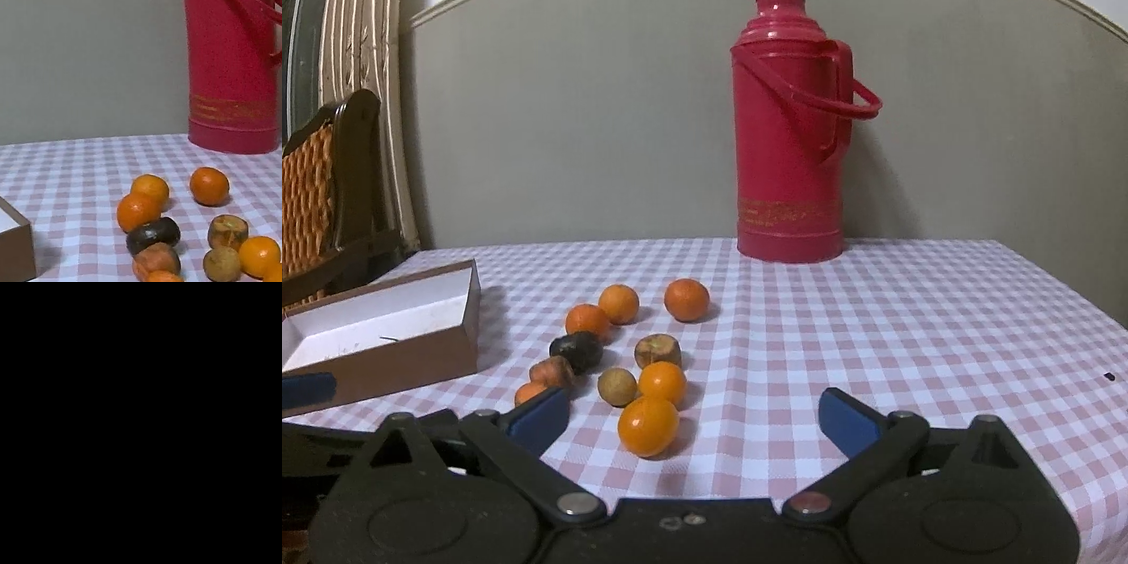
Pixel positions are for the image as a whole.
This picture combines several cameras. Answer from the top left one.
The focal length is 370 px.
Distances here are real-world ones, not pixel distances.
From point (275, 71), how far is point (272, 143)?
4.39 inches

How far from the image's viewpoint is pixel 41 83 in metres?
0.631

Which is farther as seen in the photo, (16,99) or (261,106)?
(16,99)

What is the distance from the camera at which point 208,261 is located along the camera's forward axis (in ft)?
0.815

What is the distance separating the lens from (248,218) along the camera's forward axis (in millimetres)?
349

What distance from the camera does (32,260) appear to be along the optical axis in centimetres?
24.6

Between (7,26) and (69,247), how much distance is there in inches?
18.03

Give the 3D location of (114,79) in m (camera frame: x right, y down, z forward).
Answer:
(-0.043, -0.108, 0.644)

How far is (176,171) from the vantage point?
473 millimetres

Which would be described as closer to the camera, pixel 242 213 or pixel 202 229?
pixel 202 229

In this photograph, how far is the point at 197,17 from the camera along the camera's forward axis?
0.529m

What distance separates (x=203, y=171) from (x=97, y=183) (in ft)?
0.441

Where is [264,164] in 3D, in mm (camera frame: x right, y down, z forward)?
(176, 26, 501)

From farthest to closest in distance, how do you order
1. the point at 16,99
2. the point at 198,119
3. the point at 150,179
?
the point at 16,99
the point at 198,119
the point at 150,179

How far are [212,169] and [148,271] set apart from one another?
170 mm

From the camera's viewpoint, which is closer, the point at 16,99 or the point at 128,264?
the point at 128,264

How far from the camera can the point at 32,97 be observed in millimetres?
635

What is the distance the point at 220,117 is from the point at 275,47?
0.465 ft

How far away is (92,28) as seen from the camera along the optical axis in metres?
0.620

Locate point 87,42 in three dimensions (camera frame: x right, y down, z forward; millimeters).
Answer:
(-87, -175, 624)

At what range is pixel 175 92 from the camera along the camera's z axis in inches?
26.05

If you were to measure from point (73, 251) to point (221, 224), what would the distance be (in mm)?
125

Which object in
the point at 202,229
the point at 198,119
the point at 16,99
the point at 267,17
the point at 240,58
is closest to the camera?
the point at 202,229
